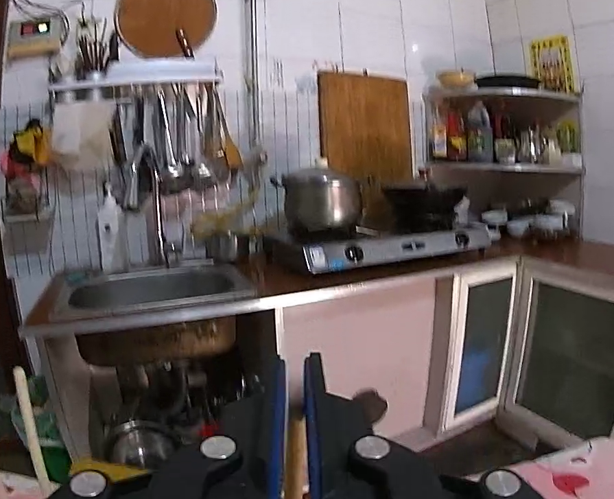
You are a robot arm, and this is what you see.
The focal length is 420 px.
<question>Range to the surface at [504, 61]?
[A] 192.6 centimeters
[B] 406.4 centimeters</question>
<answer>[A]</answer>
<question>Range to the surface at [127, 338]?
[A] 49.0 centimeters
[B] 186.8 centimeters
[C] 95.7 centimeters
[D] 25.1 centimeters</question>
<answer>[C]</answer>
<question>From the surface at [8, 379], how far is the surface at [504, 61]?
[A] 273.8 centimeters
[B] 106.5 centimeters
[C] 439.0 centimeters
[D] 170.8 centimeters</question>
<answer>[A]</answer>
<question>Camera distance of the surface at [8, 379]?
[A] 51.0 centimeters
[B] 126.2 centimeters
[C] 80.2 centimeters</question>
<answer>[B]</answer>
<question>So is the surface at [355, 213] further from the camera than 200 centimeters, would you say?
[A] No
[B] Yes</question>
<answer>[A]</answer>
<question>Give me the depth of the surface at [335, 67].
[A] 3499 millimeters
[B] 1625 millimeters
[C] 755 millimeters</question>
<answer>[B]</answer>
